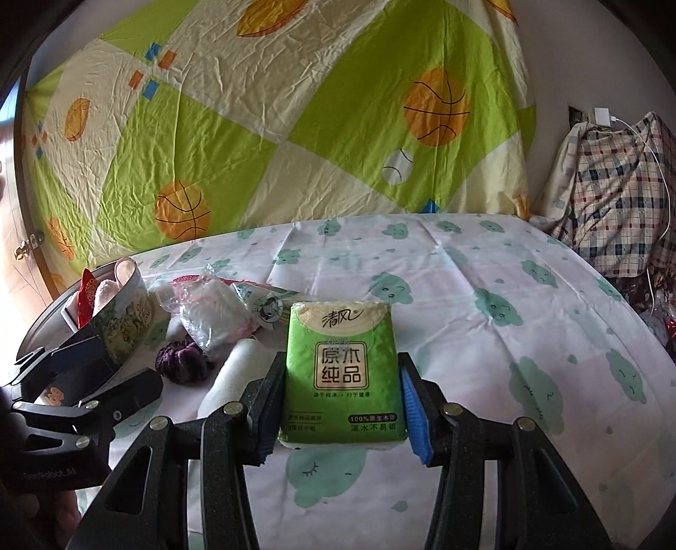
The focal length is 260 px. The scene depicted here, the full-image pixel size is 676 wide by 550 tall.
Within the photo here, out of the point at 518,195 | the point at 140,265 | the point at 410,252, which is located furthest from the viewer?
the point at 140,265

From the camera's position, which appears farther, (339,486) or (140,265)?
(140,265)

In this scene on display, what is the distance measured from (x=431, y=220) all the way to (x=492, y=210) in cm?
16.1

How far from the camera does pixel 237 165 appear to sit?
1.391ft

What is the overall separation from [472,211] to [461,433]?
52.7 cm

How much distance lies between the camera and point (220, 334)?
7.39 inches

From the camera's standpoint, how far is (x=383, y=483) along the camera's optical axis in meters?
0.115

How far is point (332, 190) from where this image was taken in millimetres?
481

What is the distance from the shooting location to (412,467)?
0.121 m

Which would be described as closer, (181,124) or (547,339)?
(547,339)

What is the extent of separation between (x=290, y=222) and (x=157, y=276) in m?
0.294

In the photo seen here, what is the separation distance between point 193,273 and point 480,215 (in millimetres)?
556

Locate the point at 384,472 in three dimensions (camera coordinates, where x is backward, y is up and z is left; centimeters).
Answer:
(-12.1, -10.4, -2.5)

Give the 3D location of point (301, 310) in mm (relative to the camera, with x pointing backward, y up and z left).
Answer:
(-123, -9, 19)

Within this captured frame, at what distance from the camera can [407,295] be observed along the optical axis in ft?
0.873

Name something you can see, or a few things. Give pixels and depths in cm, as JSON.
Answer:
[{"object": "cloud-print sheet", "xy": [486, 270], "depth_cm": 28.7}]

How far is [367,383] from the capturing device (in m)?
0.101

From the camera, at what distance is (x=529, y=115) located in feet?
1.078
